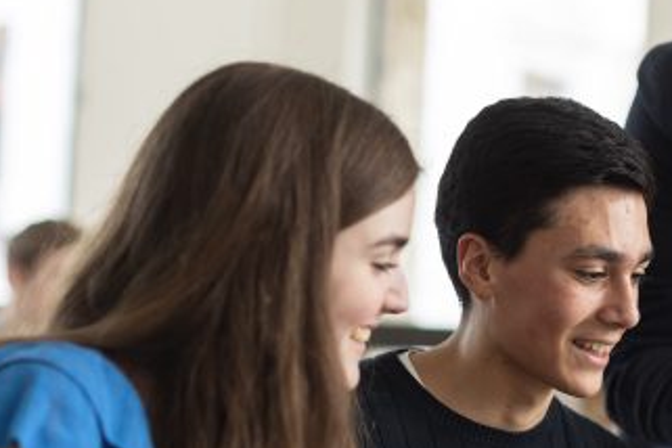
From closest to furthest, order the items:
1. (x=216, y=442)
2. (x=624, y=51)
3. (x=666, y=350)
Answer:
(x=216, y=442) < (x=666, y=350) < (x=624, y=51)

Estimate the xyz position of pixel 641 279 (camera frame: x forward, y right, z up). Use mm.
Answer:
(2052, 311, -56)

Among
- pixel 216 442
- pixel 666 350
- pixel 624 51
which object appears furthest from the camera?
pixel 624 51

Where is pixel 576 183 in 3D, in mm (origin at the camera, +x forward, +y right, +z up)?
(1995, 237, 41)

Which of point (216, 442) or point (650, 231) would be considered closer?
point (216, 442)

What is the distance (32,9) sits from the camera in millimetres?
6788

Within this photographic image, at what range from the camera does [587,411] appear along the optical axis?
4.43 metres

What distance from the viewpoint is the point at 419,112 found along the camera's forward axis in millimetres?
6656

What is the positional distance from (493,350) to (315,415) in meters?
0.60

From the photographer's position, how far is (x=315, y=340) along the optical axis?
57.0 inches

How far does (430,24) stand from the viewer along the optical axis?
264 inches

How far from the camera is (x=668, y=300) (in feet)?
6.72

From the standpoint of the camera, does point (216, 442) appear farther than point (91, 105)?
No

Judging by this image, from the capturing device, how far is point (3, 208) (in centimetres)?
687

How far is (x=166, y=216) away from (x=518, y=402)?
0.66m

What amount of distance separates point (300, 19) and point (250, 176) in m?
5.34

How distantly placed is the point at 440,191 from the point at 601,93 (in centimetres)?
441

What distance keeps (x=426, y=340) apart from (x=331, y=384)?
4.73m

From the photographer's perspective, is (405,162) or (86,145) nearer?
(405,162)

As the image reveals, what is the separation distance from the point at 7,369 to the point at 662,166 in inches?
36.2

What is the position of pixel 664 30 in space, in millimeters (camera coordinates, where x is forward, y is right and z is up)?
(5746, 936, 553)

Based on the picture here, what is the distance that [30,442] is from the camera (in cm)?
130

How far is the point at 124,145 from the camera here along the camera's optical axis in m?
6.62
